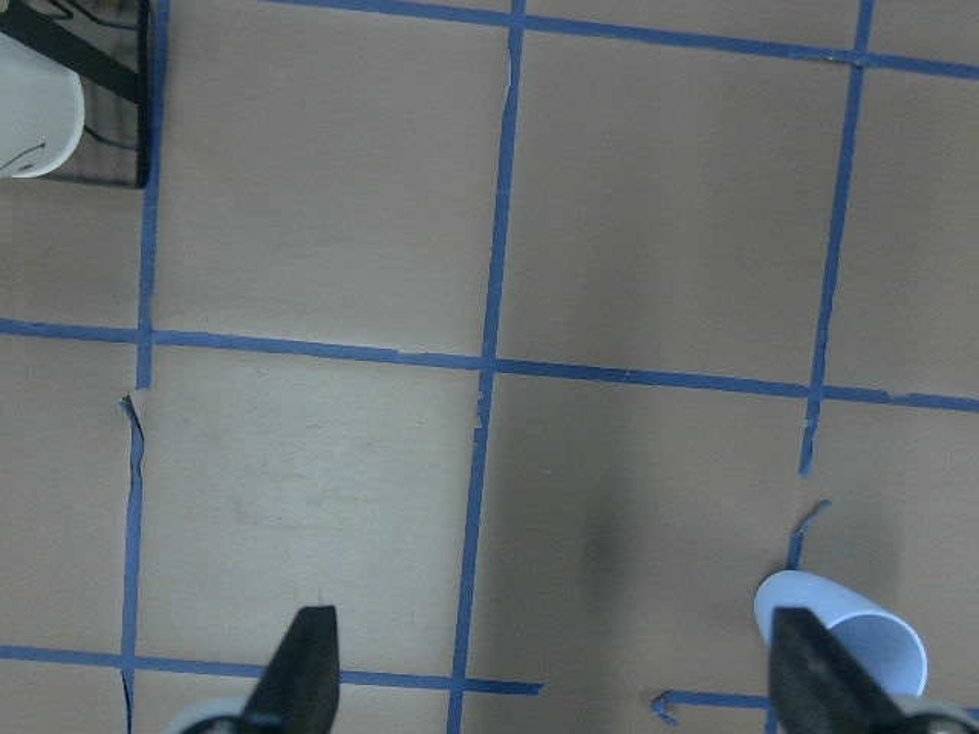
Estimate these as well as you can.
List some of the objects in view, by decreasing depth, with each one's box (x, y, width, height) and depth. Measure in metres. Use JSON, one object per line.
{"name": "black metal rack", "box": [0, 0, 153, 188], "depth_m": 0.472}
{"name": "white cup", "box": [754, 570, 173, 126], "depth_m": 0.461}
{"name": "white cup", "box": [0, 32, 84, 145], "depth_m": 0.395}

